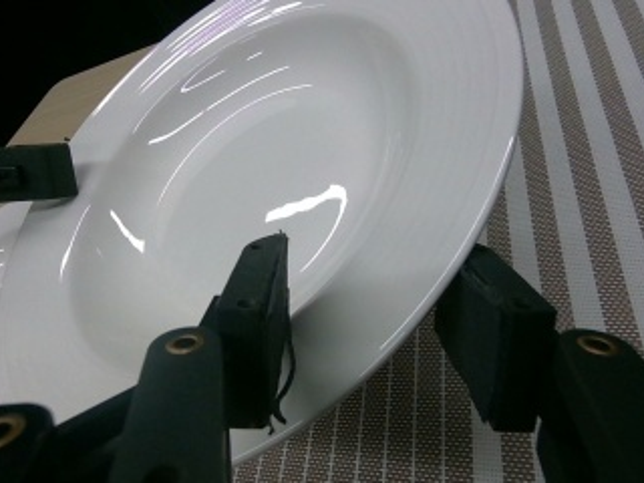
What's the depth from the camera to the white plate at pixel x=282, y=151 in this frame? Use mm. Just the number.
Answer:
182
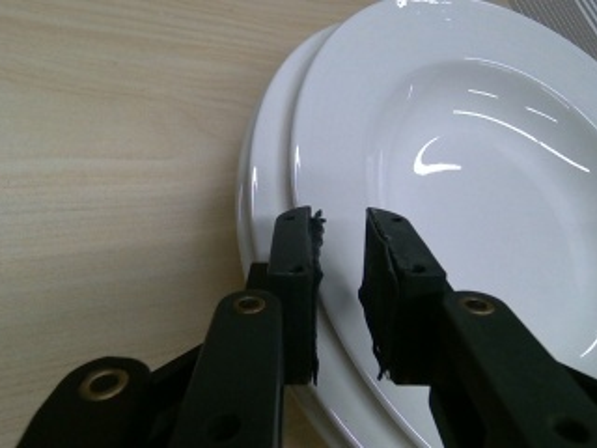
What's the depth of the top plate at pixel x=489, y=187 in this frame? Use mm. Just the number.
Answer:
197
